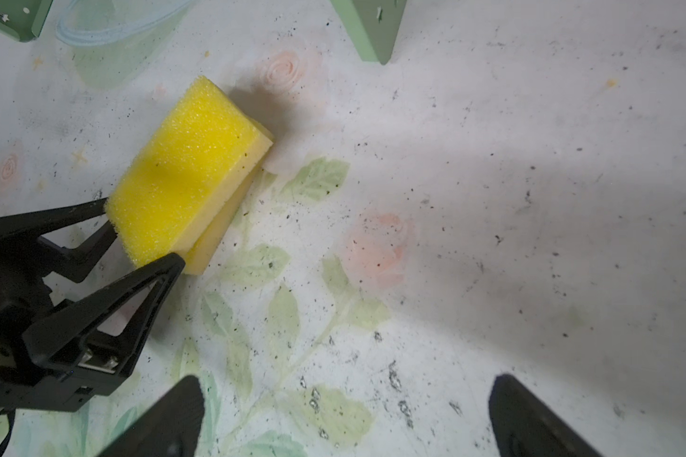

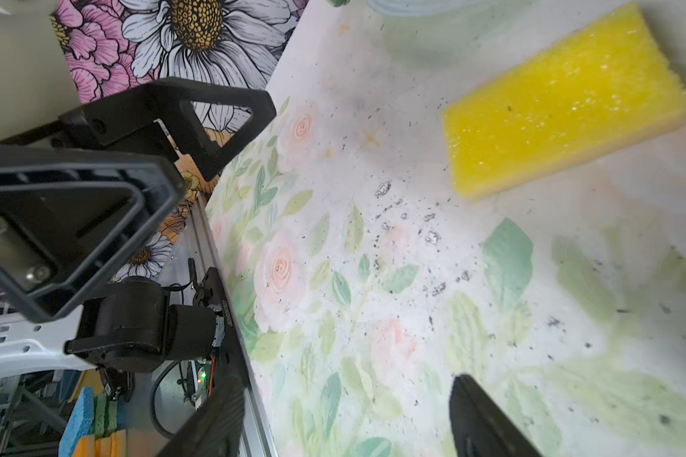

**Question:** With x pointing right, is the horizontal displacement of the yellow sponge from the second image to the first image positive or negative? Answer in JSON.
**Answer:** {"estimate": "negative"}

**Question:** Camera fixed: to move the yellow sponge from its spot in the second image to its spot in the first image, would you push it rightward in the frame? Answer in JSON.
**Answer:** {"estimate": "no"}

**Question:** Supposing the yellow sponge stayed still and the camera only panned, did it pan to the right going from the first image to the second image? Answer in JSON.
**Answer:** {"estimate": "no"}

